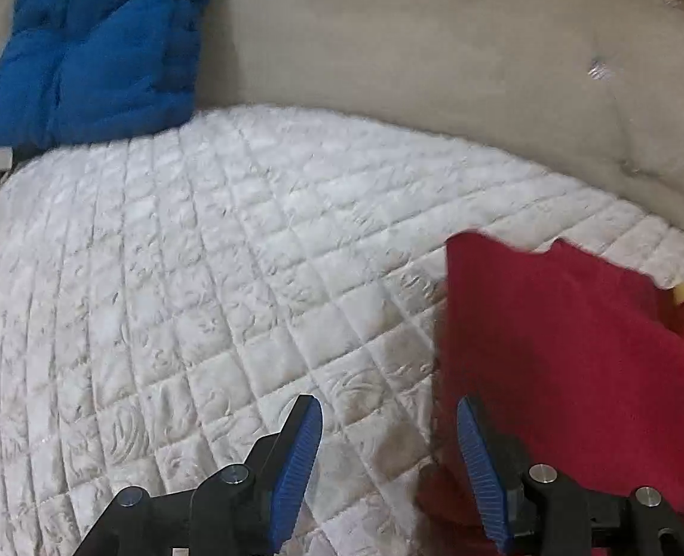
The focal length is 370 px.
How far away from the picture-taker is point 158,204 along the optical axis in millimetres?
275

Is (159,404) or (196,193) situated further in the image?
(196,193)

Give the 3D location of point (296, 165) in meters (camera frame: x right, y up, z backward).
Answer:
(-0.042, 0.098, -0.310)

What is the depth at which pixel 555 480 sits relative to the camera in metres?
0.06

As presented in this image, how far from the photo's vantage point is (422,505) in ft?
0.46

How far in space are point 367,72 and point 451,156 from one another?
0.458ft

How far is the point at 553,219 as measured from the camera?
0.27m

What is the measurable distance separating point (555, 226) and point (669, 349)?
0.15 metres

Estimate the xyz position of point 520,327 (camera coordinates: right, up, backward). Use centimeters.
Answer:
(7.9, -2.1, -14.9)

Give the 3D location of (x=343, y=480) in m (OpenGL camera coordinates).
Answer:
(-0.002, -0.091, -0.148)

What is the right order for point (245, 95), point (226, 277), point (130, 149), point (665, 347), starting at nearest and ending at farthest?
point (665, 347) → point (226, 277) → point (130, 149) → point (245, 95)

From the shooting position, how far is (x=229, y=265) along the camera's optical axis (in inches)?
9.15

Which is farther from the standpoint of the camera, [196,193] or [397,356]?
[196,193]

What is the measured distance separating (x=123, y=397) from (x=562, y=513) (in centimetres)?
20.4

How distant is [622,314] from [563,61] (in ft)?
0.90

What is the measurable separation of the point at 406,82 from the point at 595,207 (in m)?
0.24

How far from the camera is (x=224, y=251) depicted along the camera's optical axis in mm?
240

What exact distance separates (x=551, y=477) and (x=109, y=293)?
259 millimetres

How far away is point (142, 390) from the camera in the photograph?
174 mm

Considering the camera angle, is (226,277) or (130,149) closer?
(226,277)

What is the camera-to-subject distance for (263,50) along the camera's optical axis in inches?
15.07

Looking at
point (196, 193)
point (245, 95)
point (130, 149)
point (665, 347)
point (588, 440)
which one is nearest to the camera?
point (588, 440)

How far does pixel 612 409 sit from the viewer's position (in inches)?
4.82
